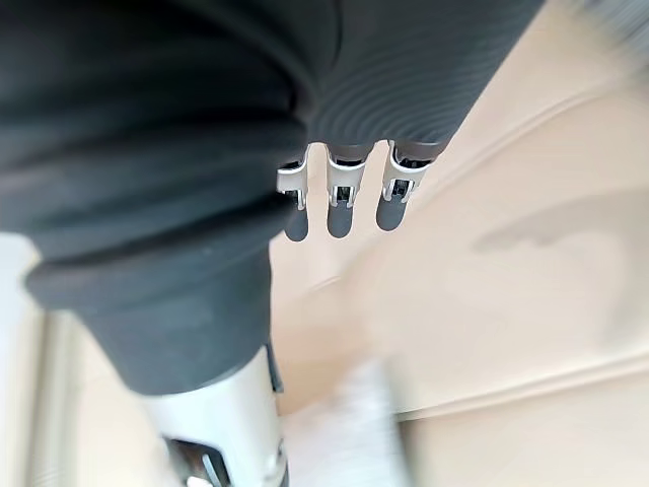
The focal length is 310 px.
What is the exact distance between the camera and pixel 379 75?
6.3 cm

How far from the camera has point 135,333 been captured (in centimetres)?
6.2

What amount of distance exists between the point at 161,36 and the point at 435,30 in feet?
0.146

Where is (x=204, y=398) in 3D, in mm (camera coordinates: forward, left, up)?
(73, 27, -34)

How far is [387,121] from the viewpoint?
7.9cm

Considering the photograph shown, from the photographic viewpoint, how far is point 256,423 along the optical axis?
0.084 m

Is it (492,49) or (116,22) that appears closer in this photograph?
(116,22)

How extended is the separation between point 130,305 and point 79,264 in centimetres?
1.1

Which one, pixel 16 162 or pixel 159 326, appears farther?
pixel 159 326

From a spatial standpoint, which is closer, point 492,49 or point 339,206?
point 492,49

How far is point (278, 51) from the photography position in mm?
47

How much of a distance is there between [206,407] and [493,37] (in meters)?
0.099

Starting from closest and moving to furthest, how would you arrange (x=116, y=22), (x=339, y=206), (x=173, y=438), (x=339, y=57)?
(x=116, y=22) < (x=339, y=57) < (x=173, y=438) < (x=339, y=206)

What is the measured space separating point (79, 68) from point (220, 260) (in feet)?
0.111

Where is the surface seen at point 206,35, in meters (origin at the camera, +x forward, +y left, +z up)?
(0.040, 0.015, 0.029)

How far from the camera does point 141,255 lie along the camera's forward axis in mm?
53

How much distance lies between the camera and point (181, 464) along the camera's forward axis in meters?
0.081

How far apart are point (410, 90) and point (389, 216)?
0.112m

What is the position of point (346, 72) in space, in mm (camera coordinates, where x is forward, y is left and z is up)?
(61, -6, 36)

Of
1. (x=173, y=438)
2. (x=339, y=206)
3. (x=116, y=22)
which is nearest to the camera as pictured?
(x=116, y=22)

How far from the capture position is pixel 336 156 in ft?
0.457

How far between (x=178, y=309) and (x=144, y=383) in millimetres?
24

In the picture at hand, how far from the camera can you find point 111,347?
65mm
